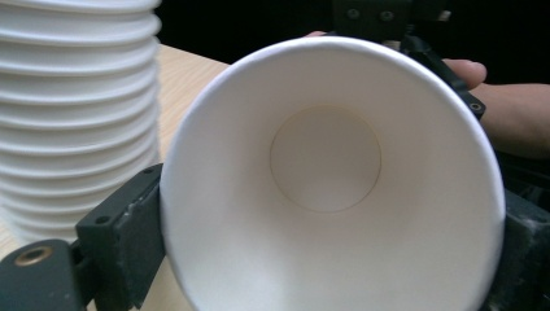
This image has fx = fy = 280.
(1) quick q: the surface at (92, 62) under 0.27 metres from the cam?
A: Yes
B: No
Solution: A
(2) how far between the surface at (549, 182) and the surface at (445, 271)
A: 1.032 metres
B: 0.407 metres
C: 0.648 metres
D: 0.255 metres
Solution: B
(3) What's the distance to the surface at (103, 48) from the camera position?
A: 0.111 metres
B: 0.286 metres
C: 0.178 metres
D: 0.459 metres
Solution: A
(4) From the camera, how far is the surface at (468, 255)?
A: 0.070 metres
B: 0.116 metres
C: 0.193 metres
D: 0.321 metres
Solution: A
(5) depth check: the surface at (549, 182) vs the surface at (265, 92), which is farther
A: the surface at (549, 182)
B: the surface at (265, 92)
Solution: A
